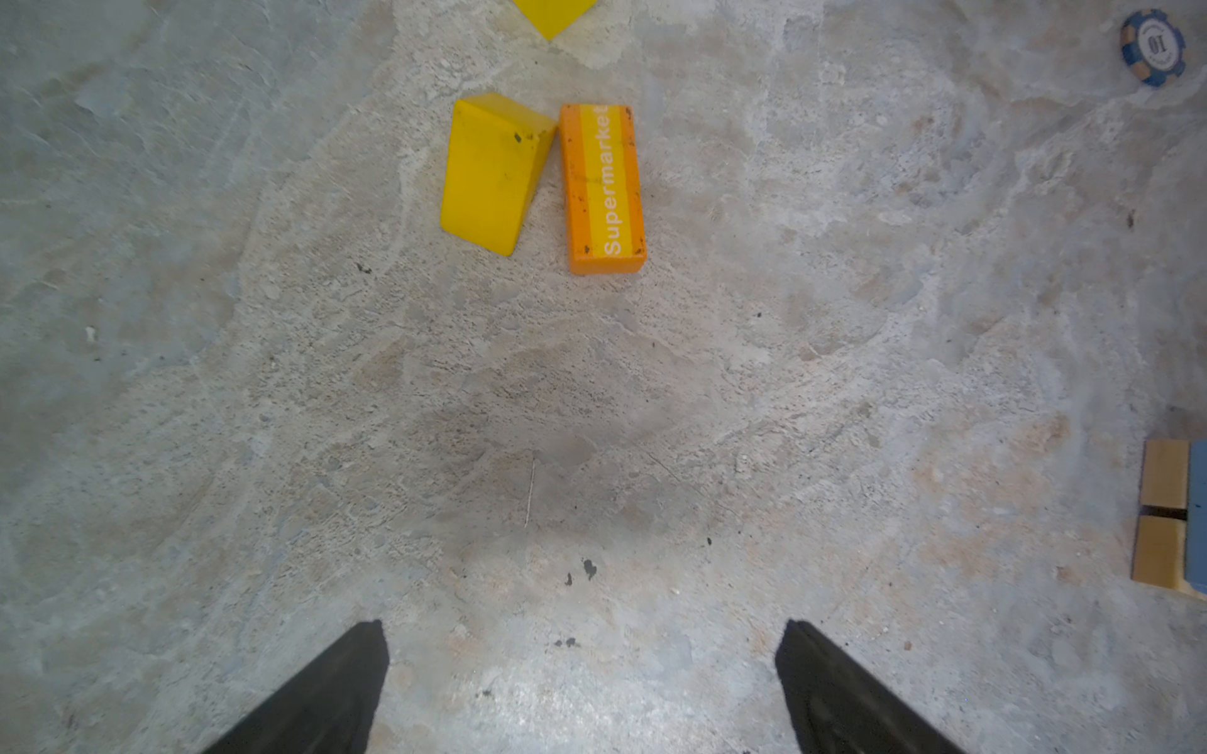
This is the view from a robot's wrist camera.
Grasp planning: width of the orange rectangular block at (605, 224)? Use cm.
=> 2.9 centimetres
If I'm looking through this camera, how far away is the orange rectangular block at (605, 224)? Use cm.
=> 15.8 centimetres
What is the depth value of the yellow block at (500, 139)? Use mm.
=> 142 millimetres
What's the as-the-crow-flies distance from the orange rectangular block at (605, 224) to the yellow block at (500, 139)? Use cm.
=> 4.5 centimetres
